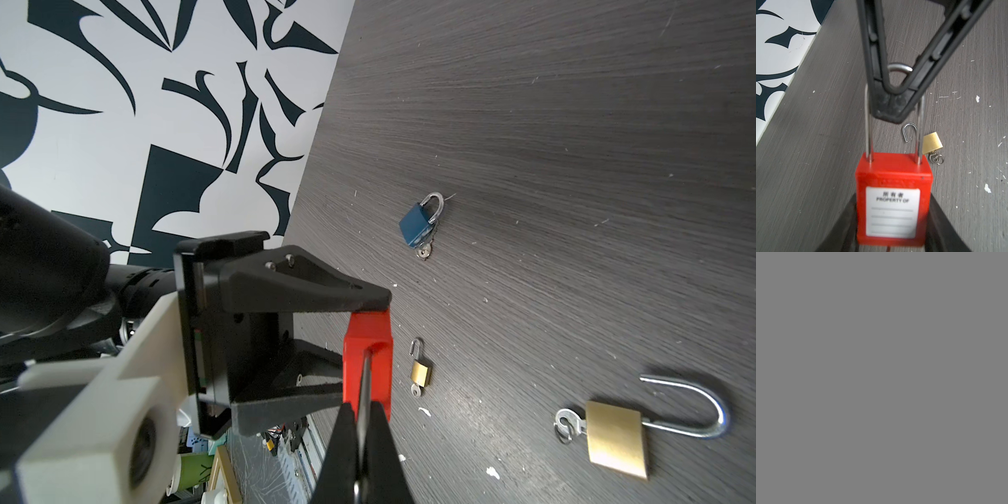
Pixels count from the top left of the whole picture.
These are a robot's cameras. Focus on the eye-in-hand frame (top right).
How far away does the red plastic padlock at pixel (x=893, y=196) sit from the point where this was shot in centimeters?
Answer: roughly 7.3 cm
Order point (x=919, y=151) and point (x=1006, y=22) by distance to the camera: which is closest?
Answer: point (x=919, y=151)
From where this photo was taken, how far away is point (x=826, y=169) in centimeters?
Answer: roughly 29.7 cm
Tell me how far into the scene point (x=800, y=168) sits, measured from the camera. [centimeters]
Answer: roughly 32.1 cm
